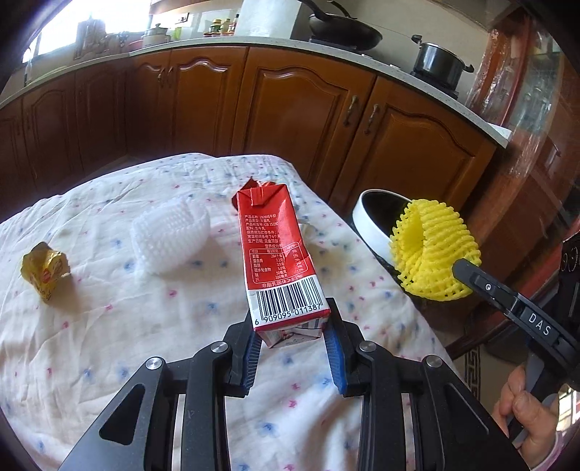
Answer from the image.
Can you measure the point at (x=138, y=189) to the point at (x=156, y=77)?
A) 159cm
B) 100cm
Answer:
B) 100cm
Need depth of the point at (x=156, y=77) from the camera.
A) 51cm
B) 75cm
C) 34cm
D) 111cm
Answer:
B) 75cm
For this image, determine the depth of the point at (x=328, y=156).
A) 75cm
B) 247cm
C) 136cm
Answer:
A) 75cm
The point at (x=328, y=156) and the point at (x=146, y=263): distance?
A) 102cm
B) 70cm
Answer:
B) 70cm
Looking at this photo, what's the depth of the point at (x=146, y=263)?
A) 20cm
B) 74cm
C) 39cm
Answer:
A) 20cm
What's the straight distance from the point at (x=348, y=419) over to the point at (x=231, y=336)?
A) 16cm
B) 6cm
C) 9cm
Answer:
A) 16cm
